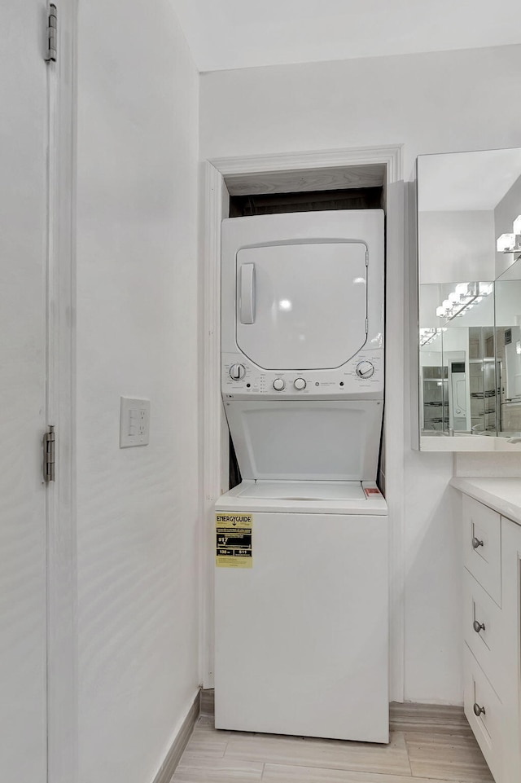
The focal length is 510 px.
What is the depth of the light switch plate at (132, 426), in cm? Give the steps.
Edges: (135, 398), (133, 448)
True span ≈ 12.8 cm
Apparent span = √((135 − 133)² + (448 − 398)²) = 50 px
Depth = focal length × true span ÷ apparent span = 510 × 12.8 ÷ 50 = 130.6 cm
